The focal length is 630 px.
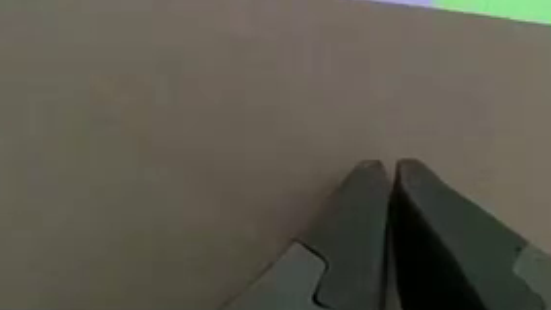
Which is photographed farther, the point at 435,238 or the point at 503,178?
the point at 503,178

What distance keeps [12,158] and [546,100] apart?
94 millimetres

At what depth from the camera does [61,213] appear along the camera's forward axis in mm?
99

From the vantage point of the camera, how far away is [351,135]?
0.109 meters

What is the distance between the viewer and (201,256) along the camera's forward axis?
0.102 metres

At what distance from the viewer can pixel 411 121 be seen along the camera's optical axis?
0.367 ft

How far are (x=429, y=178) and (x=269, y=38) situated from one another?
0.121 feet

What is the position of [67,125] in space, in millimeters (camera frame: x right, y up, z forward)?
(-33, 5, 101)

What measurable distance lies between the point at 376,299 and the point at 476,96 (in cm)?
6.3

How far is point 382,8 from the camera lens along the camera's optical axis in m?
0.115

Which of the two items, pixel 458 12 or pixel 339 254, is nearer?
pixel 339 254

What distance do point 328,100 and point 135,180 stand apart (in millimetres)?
35

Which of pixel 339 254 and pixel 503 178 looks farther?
pixel 503 178

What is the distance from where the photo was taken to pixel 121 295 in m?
0.100

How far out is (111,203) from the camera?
101 millimetres

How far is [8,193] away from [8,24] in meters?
0.027

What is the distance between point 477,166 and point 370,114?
0.071ft

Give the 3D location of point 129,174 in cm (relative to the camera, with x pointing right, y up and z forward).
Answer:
(-2.3, -0.3, 10.2)

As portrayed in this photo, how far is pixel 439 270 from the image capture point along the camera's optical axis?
7.5 cm

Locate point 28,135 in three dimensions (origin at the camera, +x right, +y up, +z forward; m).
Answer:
(-0.038, 0.003, 0.100)

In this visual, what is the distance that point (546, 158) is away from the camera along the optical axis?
0.379ft
